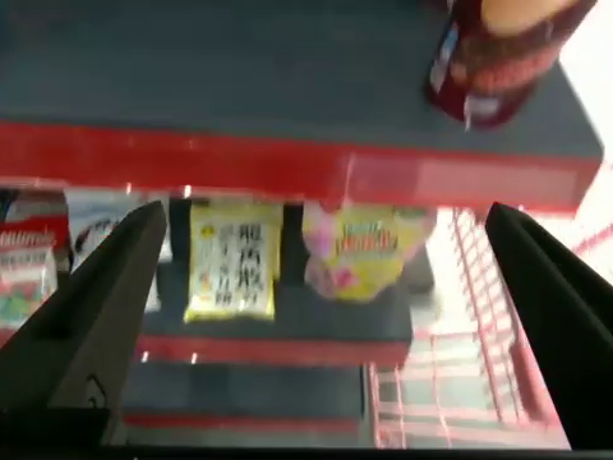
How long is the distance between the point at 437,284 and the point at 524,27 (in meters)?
1.158

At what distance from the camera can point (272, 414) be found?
3.120 feet

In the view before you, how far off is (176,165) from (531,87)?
8.93 inches

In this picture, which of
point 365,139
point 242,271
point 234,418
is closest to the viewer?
point 365,139

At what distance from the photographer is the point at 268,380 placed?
0.986 m

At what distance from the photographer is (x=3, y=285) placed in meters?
0.585

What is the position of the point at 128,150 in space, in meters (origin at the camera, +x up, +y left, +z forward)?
(0.050, 0.111, 0.256)

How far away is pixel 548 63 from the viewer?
0.807 feet

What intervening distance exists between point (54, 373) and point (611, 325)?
0.103m

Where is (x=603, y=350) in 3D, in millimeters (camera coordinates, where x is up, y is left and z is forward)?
(-22, -53, 76)

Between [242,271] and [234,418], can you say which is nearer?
[242,271]

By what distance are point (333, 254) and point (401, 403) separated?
68.5 cm

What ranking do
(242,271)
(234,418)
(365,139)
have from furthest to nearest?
1. (234,418)
2. (242,271)
3. (365,139)

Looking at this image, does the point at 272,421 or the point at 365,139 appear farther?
the point at 272,421

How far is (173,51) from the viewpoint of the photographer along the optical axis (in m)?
0.293

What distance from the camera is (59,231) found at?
628 mm

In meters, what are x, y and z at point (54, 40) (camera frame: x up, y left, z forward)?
(0.135, 0.180, 0.289)

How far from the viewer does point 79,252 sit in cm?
60.8

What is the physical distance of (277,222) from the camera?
0.695 m

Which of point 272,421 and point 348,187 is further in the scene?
point 272,421

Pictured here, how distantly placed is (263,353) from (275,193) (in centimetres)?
44.2

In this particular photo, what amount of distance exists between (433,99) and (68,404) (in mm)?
275

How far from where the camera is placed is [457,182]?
0.943ft
